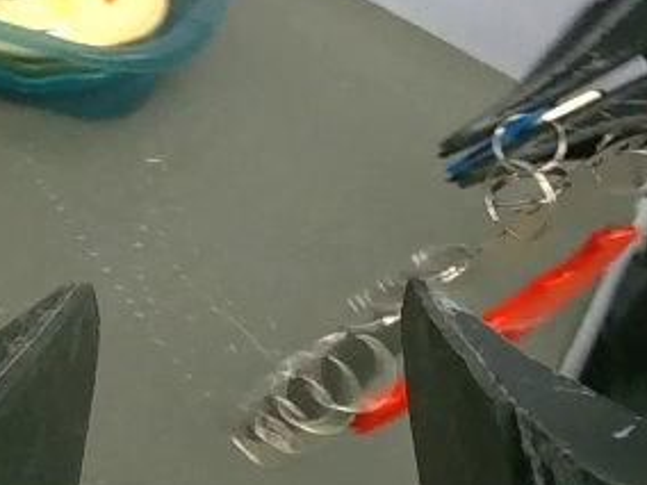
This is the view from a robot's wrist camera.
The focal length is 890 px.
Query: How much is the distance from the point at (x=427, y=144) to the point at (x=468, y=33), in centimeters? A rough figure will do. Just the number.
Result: 17
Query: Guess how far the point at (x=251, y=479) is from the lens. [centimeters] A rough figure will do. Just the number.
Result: 50
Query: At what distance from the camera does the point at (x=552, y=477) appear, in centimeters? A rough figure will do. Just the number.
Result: 8
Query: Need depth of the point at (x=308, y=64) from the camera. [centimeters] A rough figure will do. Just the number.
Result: 76
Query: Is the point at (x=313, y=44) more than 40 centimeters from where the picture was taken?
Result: yep
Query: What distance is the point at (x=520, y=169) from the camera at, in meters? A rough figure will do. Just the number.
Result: 0.25
